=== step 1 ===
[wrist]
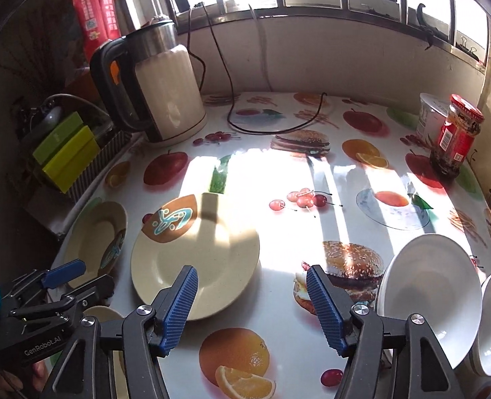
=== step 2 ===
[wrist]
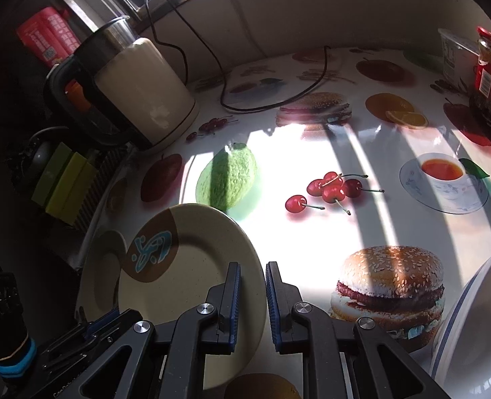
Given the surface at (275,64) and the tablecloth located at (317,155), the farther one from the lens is the surface at (275,64).
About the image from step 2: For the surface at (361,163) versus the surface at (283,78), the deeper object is the surface at (283,78).
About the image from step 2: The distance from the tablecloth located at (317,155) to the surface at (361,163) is 4.5 centimeters.
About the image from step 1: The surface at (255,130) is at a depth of 35.6 centimeters.
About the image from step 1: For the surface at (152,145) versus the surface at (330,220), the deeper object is the surface at (152,145).
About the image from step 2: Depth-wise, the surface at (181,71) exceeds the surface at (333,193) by 25.4 centimeters.
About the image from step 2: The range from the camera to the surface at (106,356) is 4.2 centimeters.
